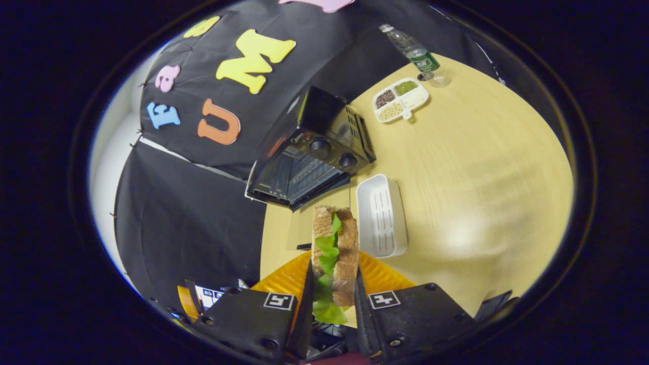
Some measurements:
- How far does the camera sit from the spot at pixel <363, 298> (mm)?
= 66
- Relative to the camera, is the spot at pixel <318, 176> nearer than the spot at pixel <204, 239>?
= Yes.
- Estimate the distance between the camera and the spot at pixel <453, 184>. [mm]
= 204
- is the spot at pixel <400, 166> further away than 150 millimetres from cam
= Yes.
- Find the distance between the spot at pixel <400, 166> and the spot at pixel <318, 176>. [mm]
= 233
- The spot at pixel <438, 267> or the spot at pixel <413, 123>, farther from camera?
= spot at pixel <413, 123>
